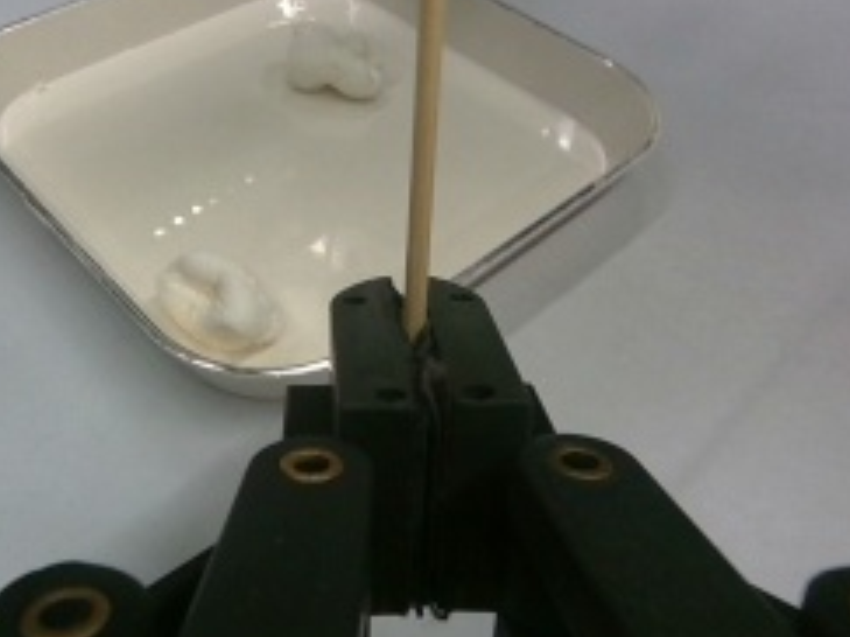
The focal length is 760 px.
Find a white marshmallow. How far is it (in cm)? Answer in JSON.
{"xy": [330, 61], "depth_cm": 21.5}
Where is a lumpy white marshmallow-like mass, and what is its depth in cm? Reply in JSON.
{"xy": [218, 306], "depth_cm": 15.4}
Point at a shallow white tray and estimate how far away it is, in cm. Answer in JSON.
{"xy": [145, 127], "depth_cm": 21.3}
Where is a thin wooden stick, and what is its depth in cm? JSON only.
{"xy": [418, 316], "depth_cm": 9.6}
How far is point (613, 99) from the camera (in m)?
0.21
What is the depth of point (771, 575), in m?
0.14
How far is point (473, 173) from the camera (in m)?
0.20
